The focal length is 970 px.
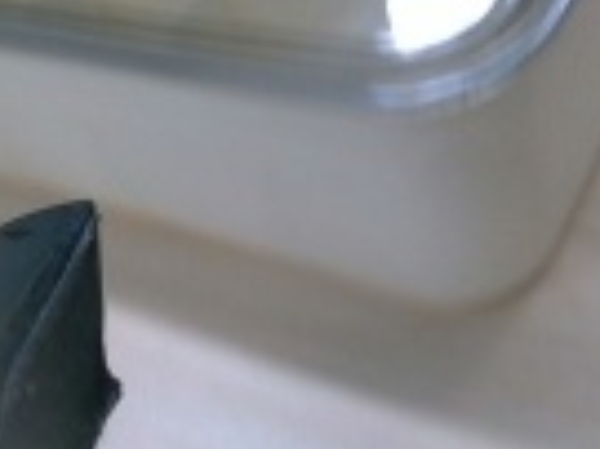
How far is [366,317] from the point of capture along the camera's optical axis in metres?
0.25

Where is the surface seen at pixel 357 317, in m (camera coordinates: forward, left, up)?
(0.247, -0.015, -0.024)

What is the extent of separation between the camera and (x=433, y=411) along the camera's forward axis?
0.22 meters

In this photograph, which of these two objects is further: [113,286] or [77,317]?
[113,286]

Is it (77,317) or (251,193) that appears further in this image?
(251,193)

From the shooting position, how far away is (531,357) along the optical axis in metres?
0.23

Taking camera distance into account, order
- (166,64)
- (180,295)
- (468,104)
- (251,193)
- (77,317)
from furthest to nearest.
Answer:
(180,295), (251,193), (166,64), (468,104), (77,317)

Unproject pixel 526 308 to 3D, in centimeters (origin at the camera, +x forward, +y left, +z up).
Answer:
(23.7, -5.5, -2.1)

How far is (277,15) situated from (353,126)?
0.08m

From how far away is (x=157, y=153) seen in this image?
24.6 cm

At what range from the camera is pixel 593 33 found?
0.731ft

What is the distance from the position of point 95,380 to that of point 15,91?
0.599ft

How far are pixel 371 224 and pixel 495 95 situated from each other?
0.162 ft

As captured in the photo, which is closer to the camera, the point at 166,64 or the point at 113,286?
the point at 166,64

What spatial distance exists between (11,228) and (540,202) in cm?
15.3

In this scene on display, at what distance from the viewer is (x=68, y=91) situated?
243 millimetres

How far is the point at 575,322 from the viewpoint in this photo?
0.23m

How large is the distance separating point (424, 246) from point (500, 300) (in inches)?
1.20

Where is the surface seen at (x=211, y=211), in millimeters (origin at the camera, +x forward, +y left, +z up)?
(258, 24, 4)

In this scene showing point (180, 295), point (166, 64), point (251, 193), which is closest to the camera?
point (166, 64)

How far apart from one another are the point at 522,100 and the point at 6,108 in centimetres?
15.0

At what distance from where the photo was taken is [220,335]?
25.5 cm

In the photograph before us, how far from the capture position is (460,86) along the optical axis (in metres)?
0.18
